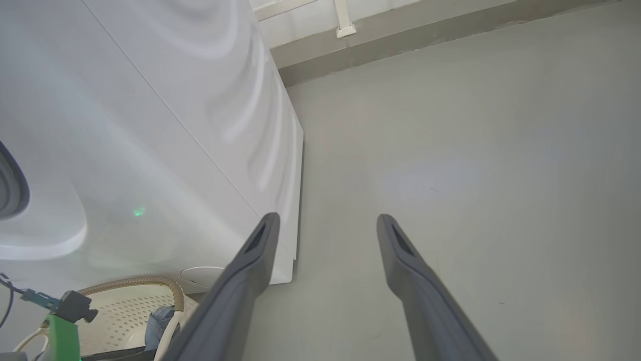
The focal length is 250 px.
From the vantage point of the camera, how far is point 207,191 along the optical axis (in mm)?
219

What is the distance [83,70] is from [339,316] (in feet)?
1.162

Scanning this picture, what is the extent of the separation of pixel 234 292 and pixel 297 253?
35.2cm

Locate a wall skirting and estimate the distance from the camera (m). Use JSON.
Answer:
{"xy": [400, 40], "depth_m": 0.666}

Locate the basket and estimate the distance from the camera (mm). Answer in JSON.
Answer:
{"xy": [135, 283], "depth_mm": 313}

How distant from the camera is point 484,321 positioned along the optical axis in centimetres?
28.1

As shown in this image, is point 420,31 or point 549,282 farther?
point 420,31

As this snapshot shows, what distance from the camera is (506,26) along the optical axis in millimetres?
620

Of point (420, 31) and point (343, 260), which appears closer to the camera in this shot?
point (343, 260)

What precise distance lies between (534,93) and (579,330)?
1.334 feet

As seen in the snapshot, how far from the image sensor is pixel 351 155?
1.663 feet

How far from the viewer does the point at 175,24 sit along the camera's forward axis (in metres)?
0.211

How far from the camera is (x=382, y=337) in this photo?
30.4 cm

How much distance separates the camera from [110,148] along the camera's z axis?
0.530ft

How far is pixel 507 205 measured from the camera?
1.152ft

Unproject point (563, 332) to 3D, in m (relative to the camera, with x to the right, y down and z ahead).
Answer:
(0.261, 0.164, 0.251)

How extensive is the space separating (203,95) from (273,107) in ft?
0.620

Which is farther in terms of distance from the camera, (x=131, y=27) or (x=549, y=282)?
(x=549, y=282)

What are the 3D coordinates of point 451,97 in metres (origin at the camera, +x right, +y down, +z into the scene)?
(0.278, -0.173, 0.519)
